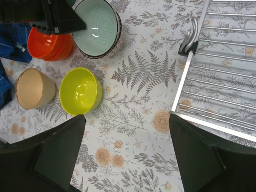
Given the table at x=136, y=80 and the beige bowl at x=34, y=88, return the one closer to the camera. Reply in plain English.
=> That's the table.
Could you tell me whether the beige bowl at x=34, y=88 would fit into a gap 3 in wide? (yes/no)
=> no
